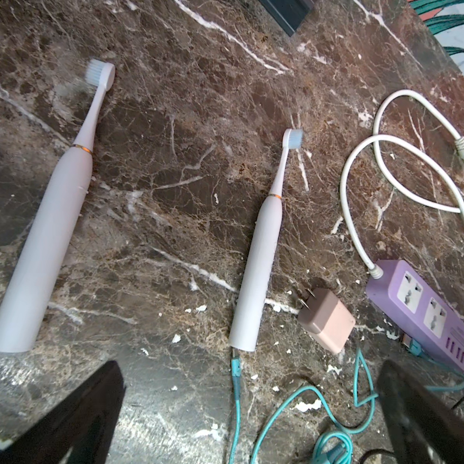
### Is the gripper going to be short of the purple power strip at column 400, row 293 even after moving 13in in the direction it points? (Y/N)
N

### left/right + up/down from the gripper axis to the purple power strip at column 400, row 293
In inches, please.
6.7in right, 4.2in down

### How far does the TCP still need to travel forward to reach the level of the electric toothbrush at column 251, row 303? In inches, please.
Approx. 4.5in

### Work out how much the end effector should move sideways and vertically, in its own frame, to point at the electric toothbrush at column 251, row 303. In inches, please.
0.1in right, 2.9in down

